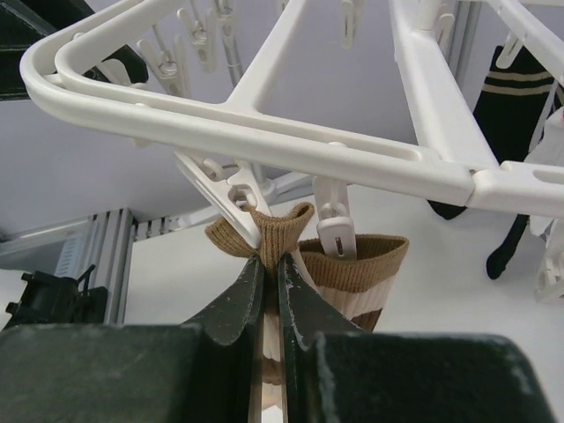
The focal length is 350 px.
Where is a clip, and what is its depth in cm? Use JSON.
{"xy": [203, 172], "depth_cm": 13.4}
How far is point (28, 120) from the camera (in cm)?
60.0
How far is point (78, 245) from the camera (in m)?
0.708
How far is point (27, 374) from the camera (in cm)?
3.1
